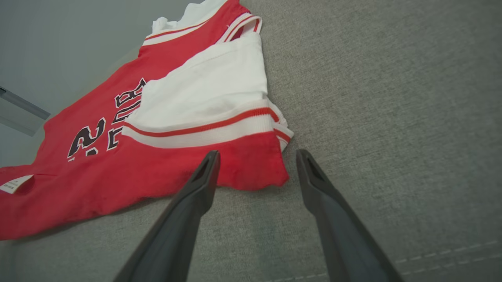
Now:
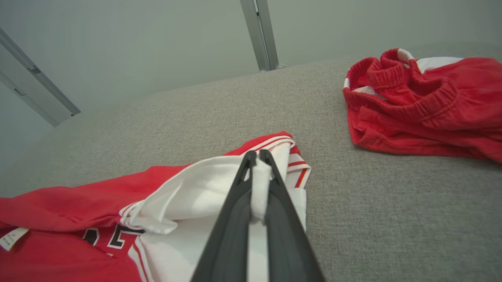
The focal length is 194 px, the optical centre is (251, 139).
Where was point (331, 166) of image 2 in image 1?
[277, 13]
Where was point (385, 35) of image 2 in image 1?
out of view
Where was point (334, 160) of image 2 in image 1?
[279, 8]
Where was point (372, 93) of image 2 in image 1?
out of view
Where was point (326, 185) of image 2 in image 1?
[275, 25]
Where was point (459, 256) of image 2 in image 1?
[391, 15]
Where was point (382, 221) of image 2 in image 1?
[324, 24]
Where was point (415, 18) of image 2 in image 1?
out of view
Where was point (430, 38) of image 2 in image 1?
out of view
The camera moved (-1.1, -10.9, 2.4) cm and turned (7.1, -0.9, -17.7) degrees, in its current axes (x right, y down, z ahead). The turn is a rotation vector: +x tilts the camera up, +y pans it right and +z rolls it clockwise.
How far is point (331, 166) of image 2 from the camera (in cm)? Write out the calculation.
Match in image 1: (277, 13)
Lens distortion: small
Corrected for the turn = (277, 13) rotated by (-7.1, 0.9, 17.7) degrees = (310, 57)
Shift in y = 57 - 166 = -109 px
Pixels from centre = 57 - 139 = -82 px
Depth = (focal length × move down - pixels from centre × move ahead) / shift = (194 × (-10.9) - (-82) × 2.4) / (-109) = (-2114.6 - (-196.8)) / (-109) = -1917.8 / (-109) = 17.6 cm
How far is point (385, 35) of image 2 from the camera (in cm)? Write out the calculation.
Match in image 1: out of view, so can't triangulate
Depth by eye ≈ 50.8 cm
